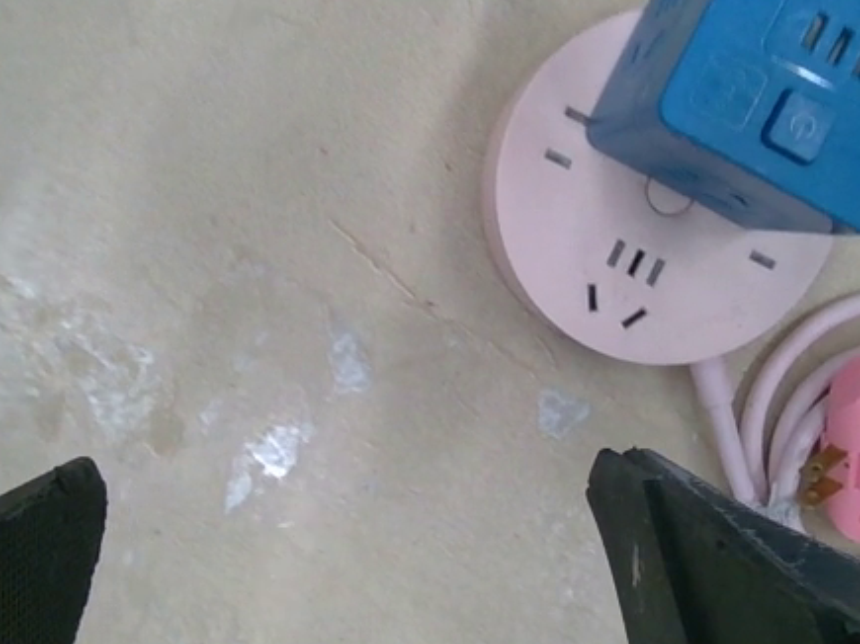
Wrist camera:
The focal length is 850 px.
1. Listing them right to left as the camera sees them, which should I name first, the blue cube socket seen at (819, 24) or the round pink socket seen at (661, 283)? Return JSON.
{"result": "the blue cube socket"}
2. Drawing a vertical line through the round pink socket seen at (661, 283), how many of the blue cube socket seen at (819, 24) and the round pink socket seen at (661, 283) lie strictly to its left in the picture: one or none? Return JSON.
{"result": "none"}
